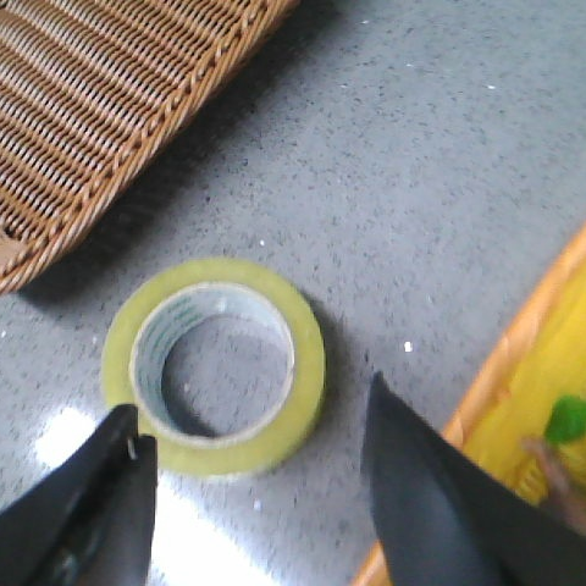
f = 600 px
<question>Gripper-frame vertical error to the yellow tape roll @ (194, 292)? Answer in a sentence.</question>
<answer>The gripper should go 1.7 inches down.</answer>
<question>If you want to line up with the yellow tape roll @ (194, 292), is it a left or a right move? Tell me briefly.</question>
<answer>Left, I think.</answer>
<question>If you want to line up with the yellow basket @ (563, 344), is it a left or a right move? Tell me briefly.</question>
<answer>Right, I think.</answer>
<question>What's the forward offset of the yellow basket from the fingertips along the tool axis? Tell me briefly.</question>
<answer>About 5.9 inches along the axis.</answer>
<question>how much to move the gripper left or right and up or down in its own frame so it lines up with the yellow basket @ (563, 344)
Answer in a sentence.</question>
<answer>It's 5.6 inches right and 2.1 inches down.</answer>
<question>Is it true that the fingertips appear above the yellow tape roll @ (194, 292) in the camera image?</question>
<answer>No.</answer>
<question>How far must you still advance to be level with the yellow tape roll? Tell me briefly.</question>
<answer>7.3 inches more.</answer>
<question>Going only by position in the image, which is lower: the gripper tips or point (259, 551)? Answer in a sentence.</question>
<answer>In the image, point (259, 551) appears lower than the gripper tips.</answer>
